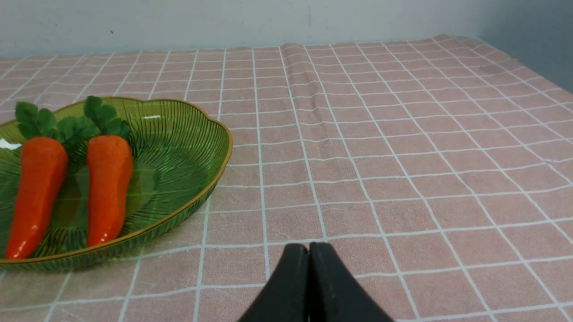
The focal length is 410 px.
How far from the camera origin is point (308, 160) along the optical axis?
0.424 metres

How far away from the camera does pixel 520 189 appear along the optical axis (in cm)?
37.9

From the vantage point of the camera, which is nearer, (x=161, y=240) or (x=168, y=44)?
(x=161, y=240)

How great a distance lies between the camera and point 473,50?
70.8cm

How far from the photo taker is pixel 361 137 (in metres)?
0.464

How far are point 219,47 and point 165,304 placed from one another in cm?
55.3

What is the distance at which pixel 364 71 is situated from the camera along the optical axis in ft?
2.082

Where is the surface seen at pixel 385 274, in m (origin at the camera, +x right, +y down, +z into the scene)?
(0.065, 0.077, 0.295)

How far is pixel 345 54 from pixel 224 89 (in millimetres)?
239

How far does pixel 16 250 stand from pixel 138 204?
0.319 feet

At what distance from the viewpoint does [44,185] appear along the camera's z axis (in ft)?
1.105

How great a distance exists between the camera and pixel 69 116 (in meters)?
0.418

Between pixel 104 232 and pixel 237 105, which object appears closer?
pixel 104 232

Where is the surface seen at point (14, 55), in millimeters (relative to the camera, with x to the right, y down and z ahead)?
(-480, -193, 693)

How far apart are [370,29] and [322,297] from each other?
0.726 meters

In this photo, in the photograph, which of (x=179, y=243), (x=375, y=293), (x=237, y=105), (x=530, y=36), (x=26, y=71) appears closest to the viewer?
(x=375, y=293)

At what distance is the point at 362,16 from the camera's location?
0.727 m

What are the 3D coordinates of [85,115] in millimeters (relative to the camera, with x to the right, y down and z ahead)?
(-218, -55, 423)

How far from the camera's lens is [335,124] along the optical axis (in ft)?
1.606

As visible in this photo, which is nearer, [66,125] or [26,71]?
[66,125]

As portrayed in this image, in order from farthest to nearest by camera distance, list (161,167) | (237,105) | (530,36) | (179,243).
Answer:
(530,36)
(237,105)
(161,167)
(179,243)

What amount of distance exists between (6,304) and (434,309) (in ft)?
0.945

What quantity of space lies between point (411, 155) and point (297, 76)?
0.255 meters
